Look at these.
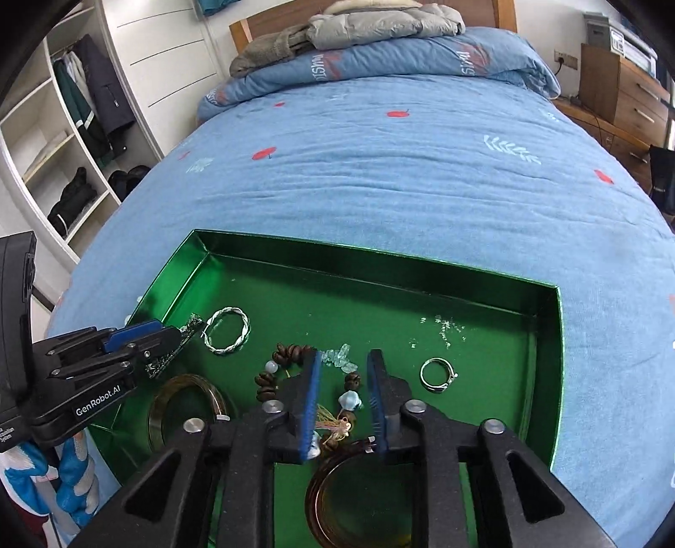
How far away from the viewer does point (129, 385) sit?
101 mm.
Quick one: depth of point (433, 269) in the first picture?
149 mm.
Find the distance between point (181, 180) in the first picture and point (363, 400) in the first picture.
530 mm.
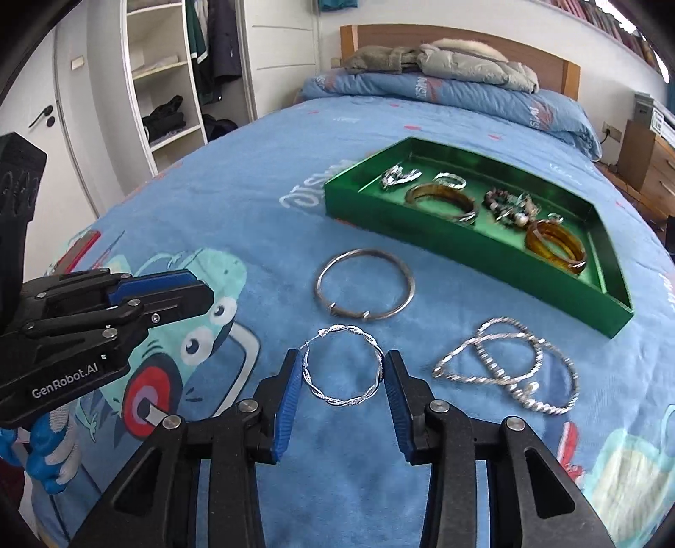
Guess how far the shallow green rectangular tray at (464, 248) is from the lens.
184 mm.
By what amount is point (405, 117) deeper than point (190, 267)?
420 mm.
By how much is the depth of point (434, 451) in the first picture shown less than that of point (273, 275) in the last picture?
153 mm.
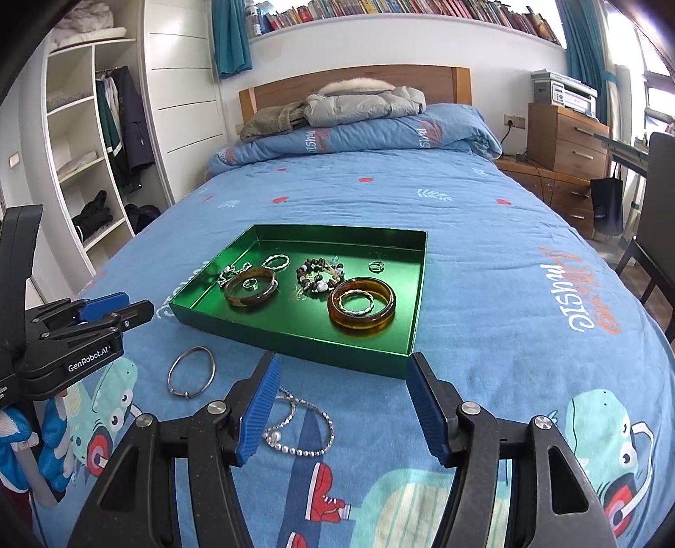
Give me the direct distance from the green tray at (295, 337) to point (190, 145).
1777 mm.
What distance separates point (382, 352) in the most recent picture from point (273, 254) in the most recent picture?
275 mm.
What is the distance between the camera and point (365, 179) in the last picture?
739 mm.
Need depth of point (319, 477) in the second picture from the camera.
105 mm.
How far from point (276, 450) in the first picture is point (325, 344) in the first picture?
100 mm.
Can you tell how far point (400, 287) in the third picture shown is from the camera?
317 mm.
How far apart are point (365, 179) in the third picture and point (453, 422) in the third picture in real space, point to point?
750 mm.
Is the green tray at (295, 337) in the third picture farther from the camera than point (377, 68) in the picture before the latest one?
No.
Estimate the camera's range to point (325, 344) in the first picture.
162 mm.
